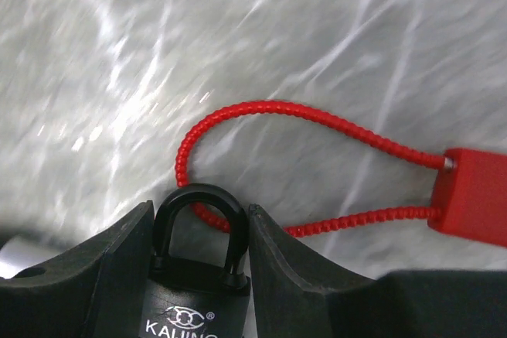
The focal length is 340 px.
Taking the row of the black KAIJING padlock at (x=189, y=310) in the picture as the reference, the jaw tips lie above it.
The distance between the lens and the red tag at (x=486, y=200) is 12.9 cm.
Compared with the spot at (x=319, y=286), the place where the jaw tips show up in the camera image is higher.
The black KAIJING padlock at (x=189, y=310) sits 4.2 cm from the gripper's fingertips.
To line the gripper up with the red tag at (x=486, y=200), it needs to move 11.2 cm right.
